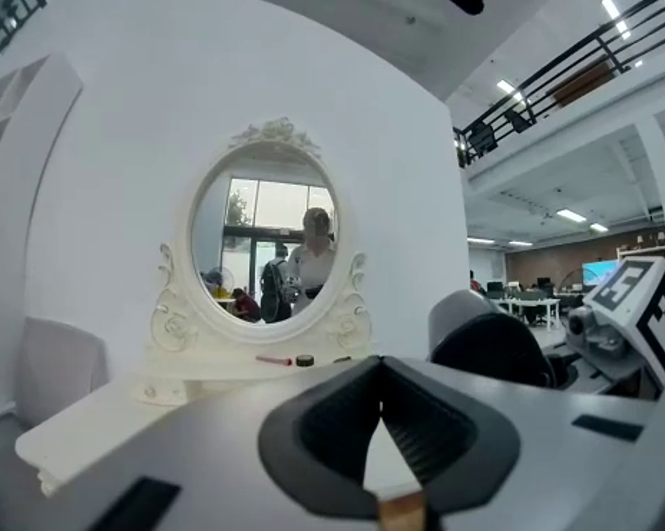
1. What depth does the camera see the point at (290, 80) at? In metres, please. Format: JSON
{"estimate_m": 0.681}
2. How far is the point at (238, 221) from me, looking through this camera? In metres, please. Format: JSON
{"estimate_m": 0.654}
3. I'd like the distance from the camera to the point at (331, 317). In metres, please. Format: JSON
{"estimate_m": 0.641}
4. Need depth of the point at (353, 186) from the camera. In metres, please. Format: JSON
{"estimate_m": 0.699}
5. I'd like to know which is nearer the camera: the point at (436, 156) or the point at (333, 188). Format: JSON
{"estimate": "point at (333, 188)"}
